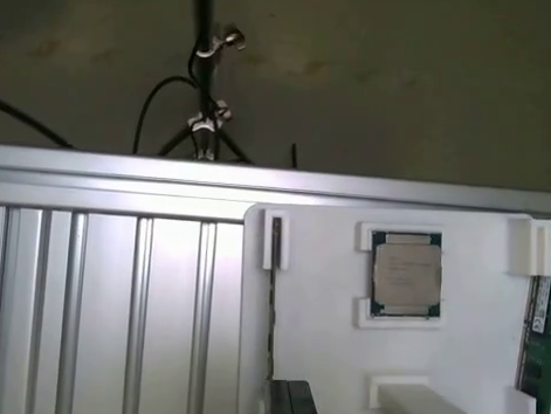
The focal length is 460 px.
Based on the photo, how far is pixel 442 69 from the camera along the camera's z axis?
4.231ft

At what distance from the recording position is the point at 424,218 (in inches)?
11.80

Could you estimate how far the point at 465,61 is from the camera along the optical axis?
4.277ft

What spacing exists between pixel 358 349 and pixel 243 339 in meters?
0.072

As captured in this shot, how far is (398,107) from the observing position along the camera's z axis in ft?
4.110

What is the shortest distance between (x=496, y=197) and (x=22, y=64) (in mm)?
1149

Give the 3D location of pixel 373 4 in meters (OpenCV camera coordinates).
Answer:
(0.266, -0.552, 1.278)

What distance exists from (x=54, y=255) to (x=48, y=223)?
0.77 inches

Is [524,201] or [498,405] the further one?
[524,201]

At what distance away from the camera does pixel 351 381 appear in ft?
0.934

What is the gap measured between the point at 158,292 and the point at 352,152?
0.990 meters

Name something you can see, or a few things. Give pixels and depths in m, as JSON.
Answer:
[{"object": "white holder", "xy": [325, 346], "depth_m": 0.284}, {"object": "ram", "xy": [544, 329], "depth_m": 0.291}]

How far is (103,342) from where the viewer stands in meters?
0.272

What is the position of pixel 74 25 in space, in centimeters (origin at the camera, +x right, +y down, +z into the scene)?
(-50.2, -45.4, 113.5)

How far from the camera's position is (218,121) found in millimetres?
766

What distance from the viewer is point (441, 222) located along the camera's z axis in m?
0.302

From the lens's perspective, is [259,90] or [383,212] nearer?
[383,212]

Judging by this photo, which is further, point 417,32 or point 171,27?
point 417,32
